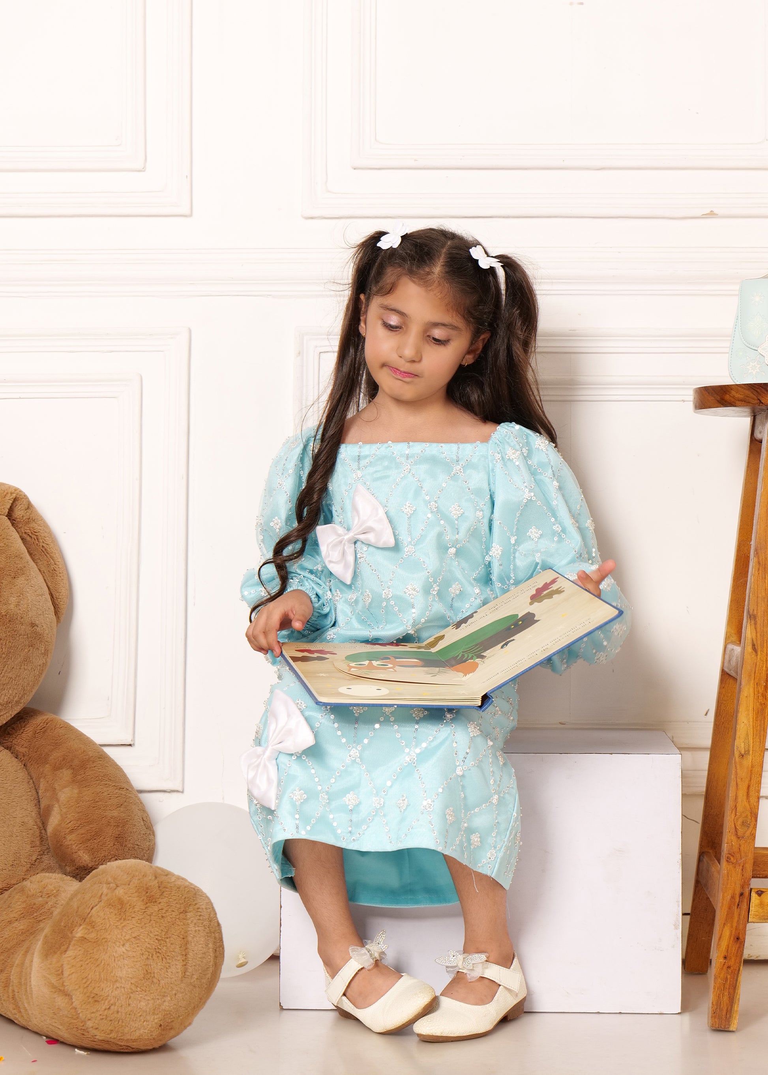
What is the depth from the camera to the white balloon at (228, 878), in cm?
321.7
